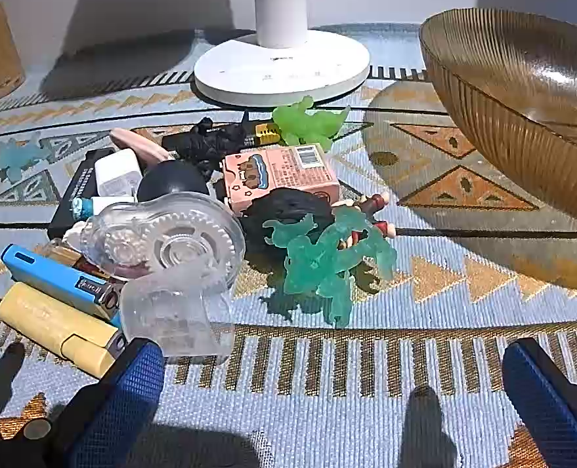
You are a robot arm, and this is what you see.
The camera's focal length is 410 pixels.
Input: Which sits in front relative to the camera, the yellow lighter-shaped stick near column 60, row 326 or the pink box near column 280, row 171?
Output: the yellow lighter-shaped stick
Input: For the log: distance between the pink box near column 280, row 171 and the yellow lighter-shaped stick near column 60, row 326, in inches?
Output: 5.2in
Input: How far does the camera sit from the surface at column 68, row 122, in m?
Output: 0.322m
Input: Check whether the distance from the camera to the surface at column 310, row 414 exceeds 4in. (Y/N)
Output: Y
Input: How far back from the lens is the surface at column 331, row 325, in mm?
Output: 165mm
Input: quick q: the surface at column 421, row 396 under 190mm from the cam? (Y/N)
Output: Y
